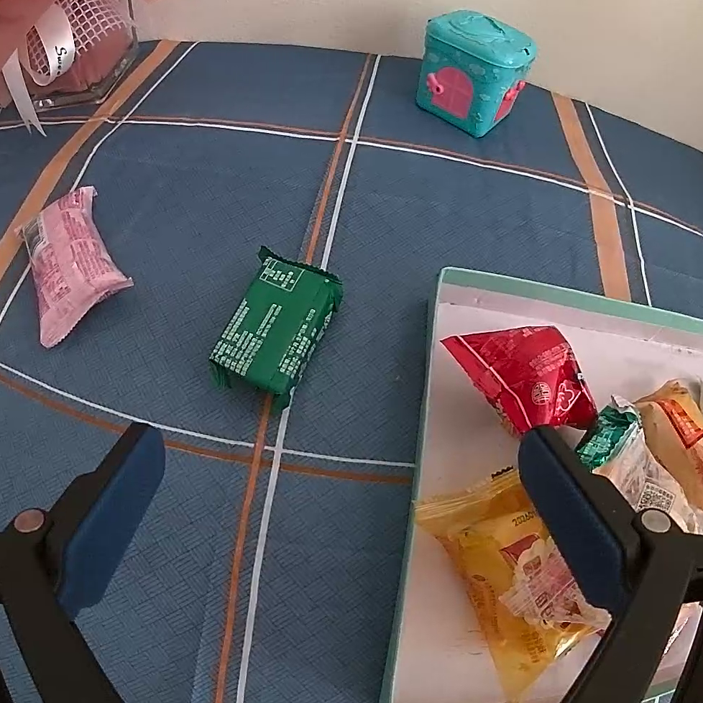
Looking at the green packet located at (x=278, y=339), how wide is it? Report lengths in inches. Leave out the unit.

1.7

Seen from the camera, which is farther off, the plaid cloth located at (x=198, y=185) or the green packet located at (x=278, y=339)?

plaid cloth

